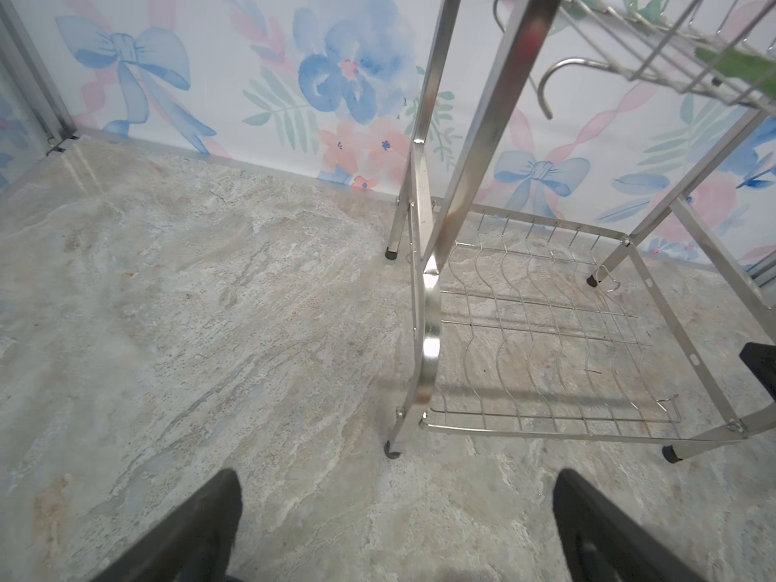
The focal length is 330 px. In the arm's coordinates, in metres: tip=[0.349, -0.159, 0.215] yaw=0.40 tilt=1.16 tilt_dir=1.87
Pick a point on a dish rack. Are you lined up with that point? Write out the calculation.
Dish rack: pixel (520, 312)
Where the gripper would land if lowered vertically: (338, 549)
Offset right in the picture ≈ 0.209 m
Offset up in the picture ≈ 0.236 m
Picture right, in the arm's axes = (cos(yaw), sin(yaw)) = (cos(0.40), sin(0.40)) = (0.921, 0.389)
Picture up, in the arm's axes = (-sin(yaw), cos(yaw)) = (-0.389, 0.921)
Move = offset right * picture right + offset up * picture up = 0.209 * (0.921, 0.389) + 0.236 * (-0.389, 0.921) = (0.101, 0.299) m
Target = tip + move = (0.349, -0.159) + (0.101, 0.299) = (0.450, 0.140) m
Distance to move = sqrt(0.101^2 + 0.299^2) = 0.316 m
Lined up (within 0.02 m)? 0.316 >= 0.02, so no
